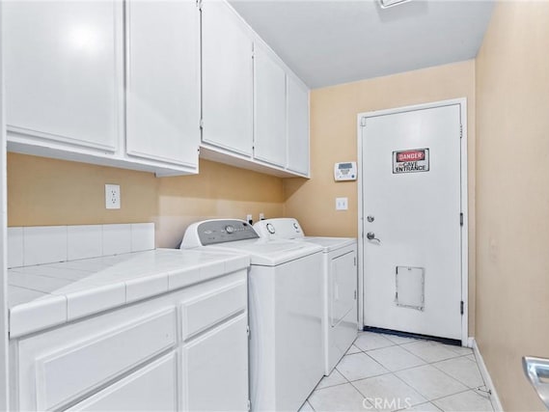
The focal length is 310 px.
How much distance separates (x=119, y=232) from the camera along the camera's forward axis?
5.28 ft

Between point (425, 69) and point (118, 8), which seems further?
point (425, 69)

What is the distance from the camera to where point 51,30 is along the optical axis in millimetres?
1034

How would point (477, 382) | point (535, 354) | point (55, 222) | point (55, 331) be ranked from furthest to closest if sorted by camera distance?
1. point (477, 382)
2. point (55, 222)
3. point (535, 354)
4. point (55, 331)

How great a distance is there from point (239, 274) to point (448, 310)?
2078 millimetres

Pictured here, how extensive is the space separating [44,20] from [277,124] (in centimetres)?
167

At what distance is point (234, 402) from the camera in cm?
140

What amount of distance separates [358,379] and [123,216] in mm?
1818

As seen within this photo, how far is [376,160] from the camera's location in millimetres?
2897

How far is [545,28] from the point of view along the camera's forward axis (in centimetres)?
101

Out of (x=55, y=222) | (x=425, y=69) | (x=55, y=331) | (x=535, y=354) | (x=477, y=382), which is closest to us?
(x=55, y=331)

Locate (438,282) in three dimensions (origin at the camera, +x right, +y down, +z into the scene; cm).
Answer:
(142, 66, 266)

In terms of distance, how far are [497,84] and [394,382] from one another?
1936 mm

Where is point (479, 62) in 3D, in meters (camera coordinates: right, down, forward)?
(1.58, -1.11, 2.36)

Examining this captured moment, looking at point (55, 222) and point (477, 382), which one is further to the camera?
point (477, 382)

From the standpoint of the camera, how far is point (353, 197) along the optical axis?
3.00 m

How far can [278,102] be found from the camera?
8.25ft

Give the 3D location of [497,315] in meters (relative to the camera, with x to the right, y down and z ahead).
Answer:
(1.22, 0.60, 1.68)

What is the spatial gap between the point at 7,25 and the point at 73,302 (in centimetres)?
83

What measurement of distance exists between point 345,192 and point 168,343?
230 cm

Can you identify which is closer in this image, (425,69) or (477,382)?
(477,382)

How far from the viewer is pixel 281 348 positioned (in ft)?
5.14

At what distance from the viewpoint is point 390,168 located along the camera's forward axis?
9.31 feet
